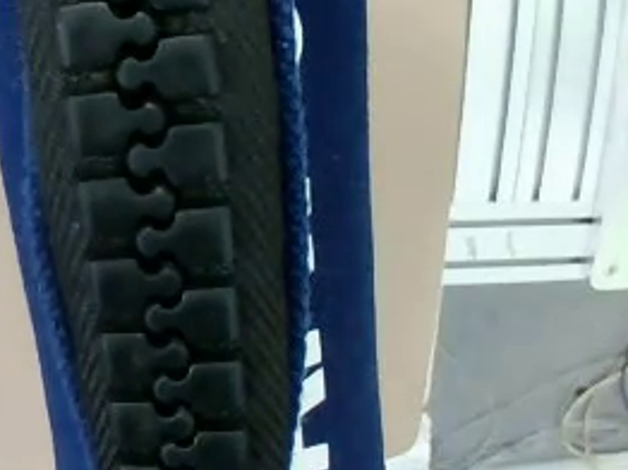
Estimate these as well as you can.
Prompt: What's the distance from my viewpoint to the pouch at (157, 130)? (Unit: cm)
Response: Around 6.4 centimeters.

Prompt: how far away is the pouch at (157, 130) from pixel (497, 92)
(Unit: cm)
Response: Around 48.9 centimeters.

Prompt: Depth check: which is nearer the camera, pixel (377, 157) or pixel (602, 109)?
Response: Pixel (377, 157).

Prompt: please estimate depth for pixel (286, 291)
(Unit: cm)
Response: Around 7.8 centimeters.

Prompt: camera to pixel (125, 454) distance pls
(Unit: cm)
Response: Around 7.6 centimeters.

